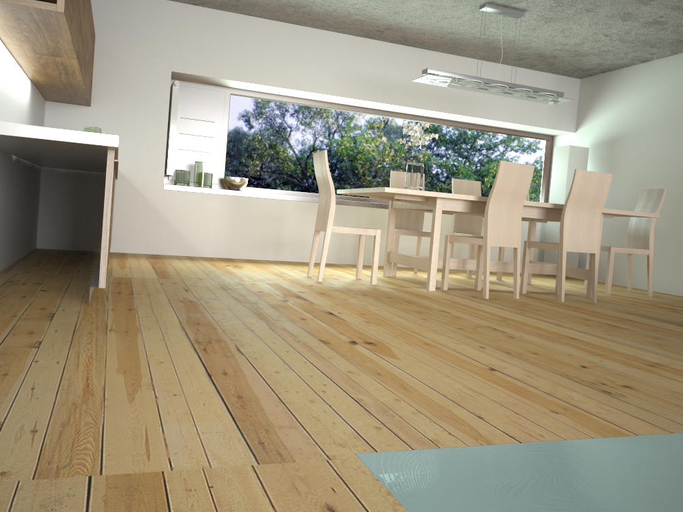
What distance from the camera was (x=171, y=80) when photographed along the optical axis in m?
6.23

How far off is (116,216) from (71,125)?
36.3 inches

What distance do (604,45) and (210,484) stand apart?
20.6 feet

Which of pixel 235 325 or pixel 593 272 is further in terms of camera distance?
pixel 593 272

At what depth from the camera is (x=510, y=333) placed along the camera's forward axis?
310cm

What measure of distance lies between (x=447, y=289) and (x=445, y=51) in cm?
317

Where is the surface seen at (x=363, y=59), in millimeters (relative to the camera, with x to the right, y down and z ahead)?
(233, -2117, 6513)

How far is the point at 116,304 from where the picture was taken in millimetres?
3000

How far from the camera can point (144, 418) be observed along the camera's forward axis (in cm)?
148

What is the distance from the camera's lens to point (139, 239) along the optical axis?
5.89 meters

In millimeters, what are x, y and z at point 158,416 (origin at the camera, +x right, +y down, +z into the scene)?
(-448, 390, 1500)

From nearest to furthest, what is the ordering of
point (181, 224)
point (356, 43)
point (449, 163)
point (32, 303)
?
point (32, 303) < point (181, 224) < point (356, 43) < point (449, 163)

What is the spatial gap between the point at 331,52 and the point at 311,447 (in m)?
5.63

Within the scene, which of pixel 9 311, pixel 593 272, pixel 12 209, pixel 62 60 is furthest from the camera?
pixel 593 272

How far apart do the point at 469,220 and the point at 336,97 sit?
6.38ft

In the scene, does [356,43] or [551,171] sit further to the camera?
[551,171]

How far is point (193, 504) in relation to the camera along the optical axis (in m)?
1.08

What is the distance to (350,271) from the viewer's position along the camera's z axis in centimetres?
583

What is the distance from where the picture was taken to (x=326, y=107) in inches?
269

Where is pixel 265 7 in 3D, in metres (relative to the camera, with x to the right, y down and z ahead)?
(-0.73, -2.38, 5.77)

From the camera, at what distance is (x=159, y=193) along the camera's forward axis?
5913mm

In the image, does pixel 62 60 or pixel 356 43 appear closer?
pixel 62 60

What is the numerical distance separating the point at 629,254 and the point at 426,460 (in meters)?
5.37
